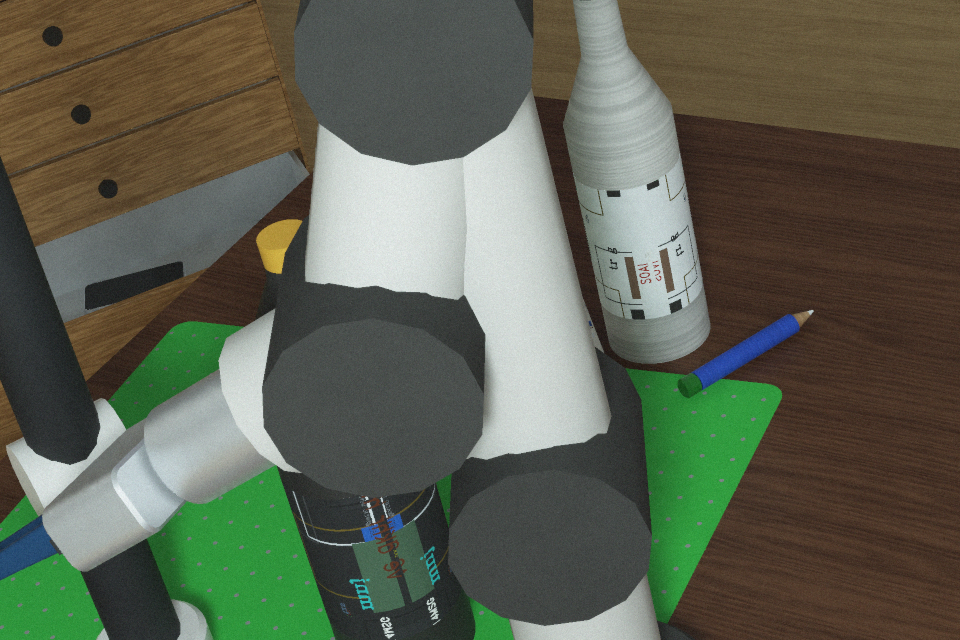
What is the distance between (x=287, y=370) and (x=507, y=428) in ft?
0.436

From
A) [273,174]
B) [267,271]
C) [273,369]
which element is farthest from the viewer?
[273,174]

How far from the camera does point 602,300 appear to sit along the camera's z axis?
150.1 centimetres

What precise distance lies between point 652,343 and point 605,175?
144 millimetres

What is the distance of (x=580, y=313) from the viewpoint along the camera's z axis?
103.3 centimetres

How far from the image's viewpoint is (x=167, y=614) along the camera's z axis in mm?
1301

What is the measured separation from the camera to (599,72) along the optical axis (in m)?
1.391

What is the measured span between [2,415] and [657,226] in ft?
5.178

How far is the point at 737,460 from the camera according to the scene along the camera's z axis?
4.581 ft

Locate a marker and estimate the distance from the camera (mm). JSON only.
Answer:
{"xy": [741, 354], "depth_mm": 1470}

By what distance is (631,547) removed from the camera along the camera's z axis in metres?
1.056

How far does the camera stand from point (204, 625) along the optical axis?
52.06 inches

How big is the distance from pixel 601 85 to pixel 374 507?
1.166ft

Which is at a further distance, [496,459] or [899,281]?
[899,281]

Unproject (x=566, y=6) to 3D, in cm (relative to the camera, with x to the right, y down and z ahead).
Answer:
(15.8, -57.2, 378.2)

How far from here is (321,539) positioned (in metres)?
1.225

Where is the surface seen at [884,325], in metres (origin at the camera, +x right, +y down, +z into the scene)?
(0.290, 0.004, 1.484)

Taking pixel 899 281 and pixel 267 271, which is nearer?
pixel 267 271
